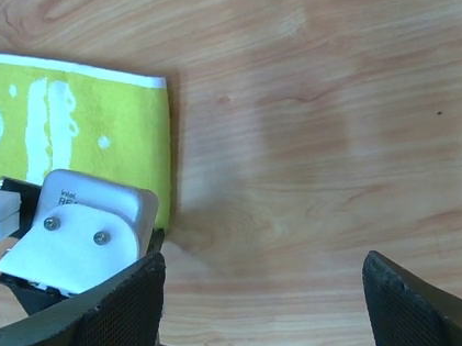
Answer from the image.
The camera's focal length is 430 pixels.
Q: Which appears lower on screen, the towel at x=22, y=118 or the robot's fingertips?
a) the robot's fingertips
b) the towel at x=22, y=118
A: a
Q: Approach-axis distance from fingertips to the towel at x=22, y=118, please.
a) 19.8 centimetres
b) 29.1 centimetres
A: a
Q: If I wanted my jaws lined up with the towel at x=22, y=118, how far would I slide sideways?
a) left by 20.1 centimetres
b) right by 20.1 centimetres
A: a
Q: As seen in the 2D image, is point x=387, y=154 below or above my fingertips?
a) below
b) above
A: b
